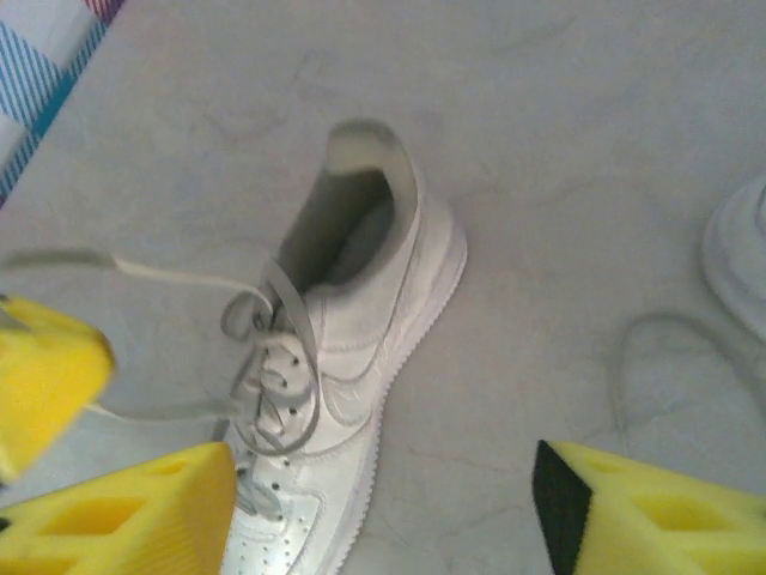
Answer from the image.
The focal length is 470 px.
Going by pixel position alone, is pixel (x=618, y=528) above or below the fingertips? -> In the frame, pixel (x=618, y=528) is below the fingertips.
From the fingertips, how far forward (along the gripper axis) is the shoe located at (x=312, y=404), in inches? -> 4.3 inches forward.
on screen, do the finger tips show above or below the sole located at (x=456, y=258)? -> The finger tips appear below the sole located at (x=456, y=258) in the photo.
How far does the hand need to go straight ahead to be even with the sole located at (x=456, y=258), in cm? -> That'd be 19.9 centimetres.
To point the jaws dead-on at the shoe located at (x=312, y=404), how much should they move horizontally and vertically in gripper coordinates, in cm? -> You'd move 3.3 centimetres to the left and 7.5 centimetres down.
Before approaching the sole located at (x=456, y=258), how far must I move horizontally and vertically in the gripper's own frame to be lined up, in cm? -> The alignment correction needed for the sole located at (x=456, y=258) in the tool frame is 4.6 centimetres to the right and 3.8 centimetres down.
